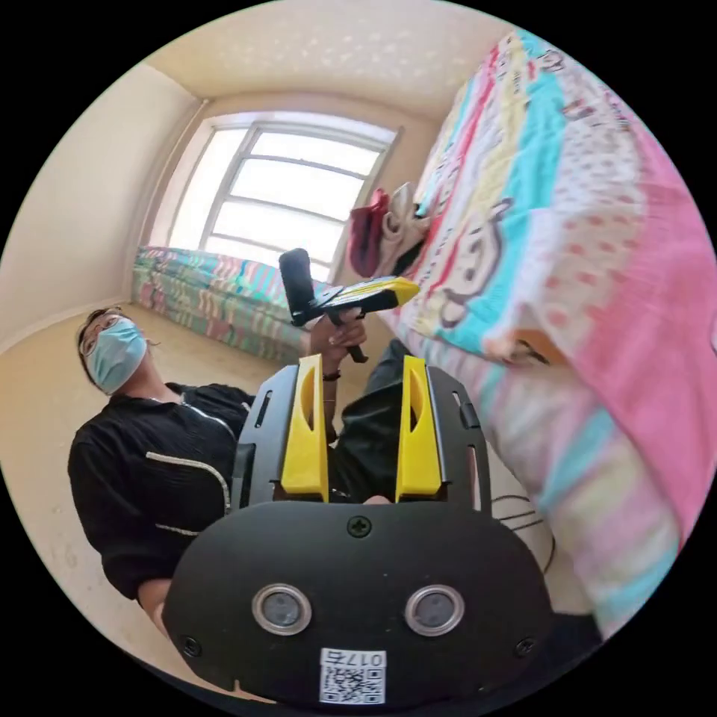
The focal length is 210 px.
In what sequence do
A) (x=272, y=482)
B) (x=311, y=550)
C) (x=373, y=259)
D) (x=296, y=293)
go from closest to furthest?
(x=311, y=550) < (x=272, y=482) < (x=296, y=293) < (x=373, y=259)

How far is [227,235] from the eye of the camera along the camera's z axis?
152.8 cm

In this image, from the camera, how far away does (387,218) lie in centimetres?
49.8

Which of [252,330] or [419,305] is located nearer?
[419,305]

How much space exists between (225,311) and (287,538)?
1701 millimetres

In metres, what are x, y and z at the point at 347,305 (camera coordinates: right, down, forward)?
(-0.014, -0.081, 0.266)

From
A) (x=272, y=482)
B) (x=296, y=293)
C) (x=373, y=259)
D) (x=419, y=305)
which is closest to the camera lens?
(x=272, y=482)

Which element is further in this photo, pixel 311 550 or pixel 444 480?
pixel 444 480

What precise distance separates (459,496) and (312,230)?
194.6cm

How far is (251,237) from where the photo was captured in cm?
154.6

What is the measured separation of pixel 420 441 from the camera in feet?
0.24

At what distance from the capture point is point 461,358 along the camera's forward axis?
24.1 centimetres

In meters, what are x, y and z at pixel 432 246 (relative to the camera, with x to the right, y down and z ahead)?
(0.180, -0.294, 0.449)

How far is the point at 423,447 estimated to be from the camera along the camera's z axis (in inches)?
2.74

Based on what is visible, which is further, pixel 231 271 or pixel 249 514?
pixel 231 271

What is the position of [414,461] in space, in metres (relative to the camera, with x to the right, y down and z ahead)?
(0.019, 0.032, 0.066)

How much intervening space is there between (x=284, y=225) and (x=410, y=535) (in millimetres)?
2049

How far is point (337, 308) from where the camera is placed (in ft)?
0.90

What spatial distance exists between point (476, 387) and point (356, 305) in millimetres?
174

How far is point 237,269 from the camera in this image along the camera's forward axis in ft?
4.51

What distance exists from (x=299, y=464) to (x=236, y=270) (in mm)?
1788

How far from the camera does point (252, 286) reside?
1.40 m

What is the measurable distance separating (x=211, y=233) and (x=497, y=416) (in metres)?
2.49
